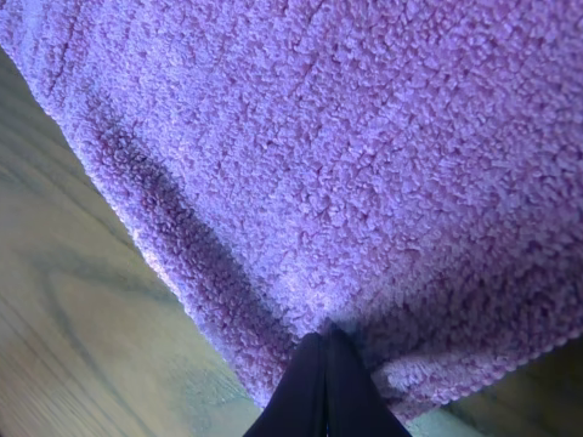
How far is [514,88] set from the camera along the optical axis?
0.065 meters

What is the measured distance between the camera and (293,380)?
2.71 inches

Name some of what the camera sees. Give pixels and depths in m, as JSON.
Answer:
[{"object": "table", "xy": [30, 305], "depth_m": 0.187}, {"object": "cloth", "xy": [419, 158], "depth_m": 0.076}]

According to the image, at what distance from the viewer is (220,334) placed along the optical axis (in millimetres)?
112

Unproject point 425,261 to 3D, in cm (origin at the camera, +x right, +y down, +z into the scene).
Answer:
(2.7, 0.9, 7.9)

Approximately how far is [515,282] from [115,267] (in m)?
0.126

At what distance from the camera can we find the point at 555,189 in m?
0.065

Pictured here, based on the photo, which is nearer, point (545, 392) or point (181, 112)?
point (545, 392)

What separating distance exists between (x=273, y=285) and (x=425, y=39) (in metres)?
0.066

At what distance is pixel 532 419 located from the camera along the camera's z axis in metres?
0.075

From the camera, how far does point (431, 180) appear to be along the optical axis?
0.247ft

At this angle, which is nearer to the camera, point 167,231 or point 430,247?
point 430,247

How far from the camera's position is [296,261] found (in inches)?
3.75

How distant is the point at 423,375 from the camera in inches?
3.28

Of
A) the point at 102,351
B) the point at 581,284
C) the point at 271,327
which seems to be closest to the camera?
the point at 581,284

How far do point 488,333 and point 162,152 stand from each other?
93mm

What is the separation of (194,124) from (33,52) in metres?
0.072

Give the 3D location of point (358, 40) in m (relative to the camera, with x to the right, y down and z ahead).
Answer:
(0.013, -0.035, 0.077)
